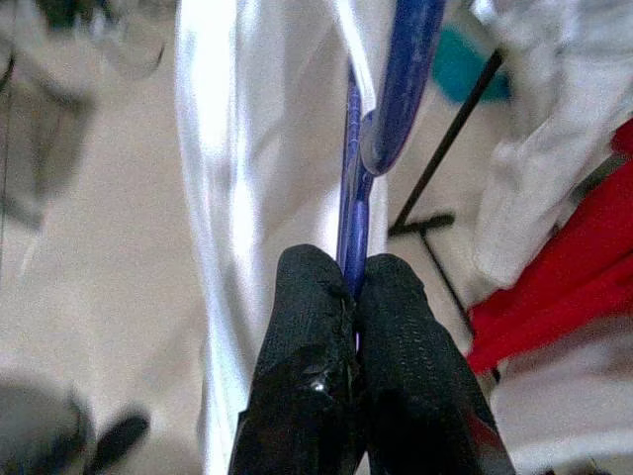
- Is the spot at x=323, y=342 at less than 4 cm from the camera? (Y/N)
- N.
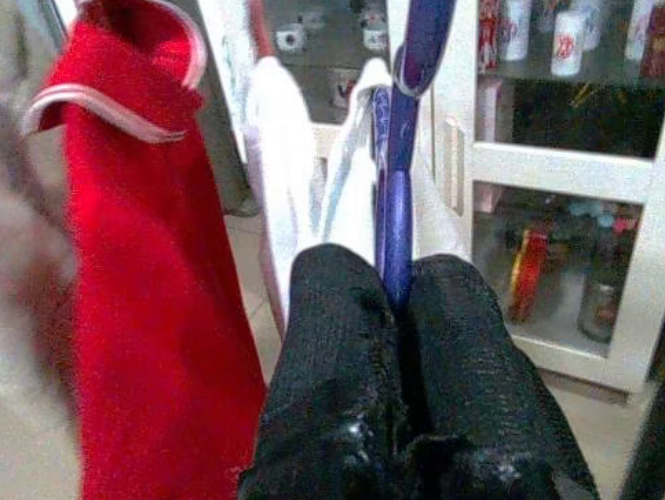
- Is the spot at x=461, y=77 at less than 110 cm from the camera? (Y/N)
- Y.
